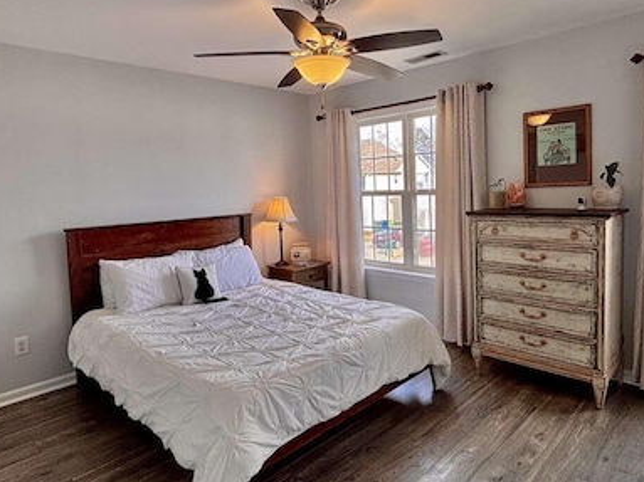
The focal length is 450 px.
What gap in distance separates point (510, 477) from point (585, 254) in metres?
1.42

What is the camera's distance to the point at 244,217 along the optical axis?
454cm

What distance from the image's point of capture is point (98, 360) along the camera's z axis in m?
2.99

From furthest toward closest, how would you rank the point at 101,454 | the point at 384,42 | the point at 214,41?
the point at 214,41
the point at 101,454
the point at 384,42

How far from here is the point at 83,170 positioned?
359cm

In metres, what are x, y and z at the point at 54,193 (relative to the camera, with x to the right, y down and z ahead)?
(-1.98, -0.36, 3.48)

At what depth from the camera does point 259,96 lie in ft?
15.1

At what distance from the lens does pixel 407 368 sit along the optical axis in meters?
2.79

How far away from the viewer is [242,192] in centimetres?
458

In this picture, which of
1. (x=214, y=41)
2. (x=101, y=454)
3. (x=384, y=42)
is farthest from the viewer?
(x=214, y=41)

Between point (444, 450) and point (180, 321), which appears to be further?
point (180, 321)

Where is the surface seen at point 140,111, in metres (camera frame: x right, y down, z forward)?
(-1.51, -1.10, 3.83)

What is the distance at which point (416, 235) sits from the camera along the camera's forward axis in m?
4.42

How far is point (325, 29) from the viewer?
2189mm

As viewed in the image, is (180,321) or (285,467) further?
(180,321)

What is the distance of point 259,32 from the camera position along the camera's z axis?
9.92 feet

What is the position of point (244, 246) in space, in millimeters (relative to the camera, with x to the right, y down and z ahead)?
(-703, 33, 4244)

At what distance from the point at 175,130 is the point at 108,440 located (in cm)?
251

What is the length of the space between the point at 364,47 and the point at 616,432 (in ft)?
8.50

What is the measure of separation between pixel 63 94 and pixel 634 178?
4.17 metres

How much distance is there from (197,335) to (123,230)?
1422 millimetres

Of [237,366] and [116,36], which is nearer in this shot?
[237,366]

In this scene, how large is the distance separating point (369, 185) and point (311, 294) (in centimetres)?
165
